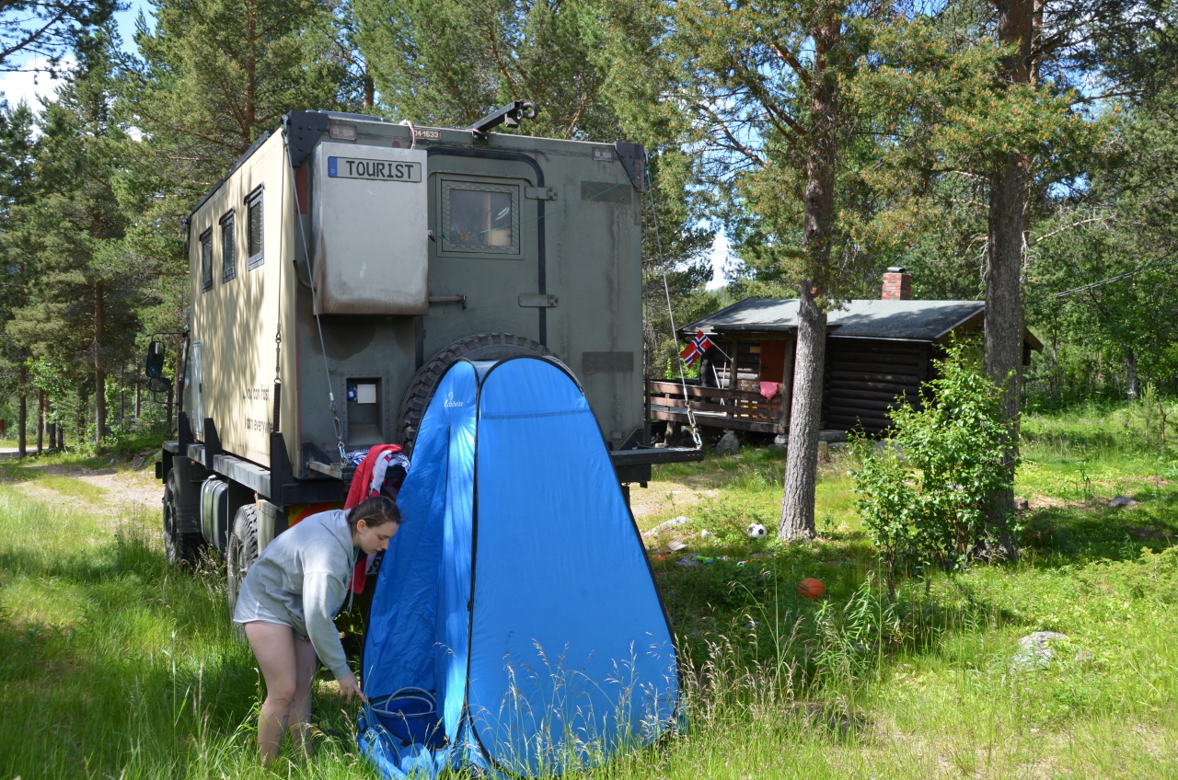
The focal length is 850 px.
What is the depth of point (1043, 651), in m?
5.625
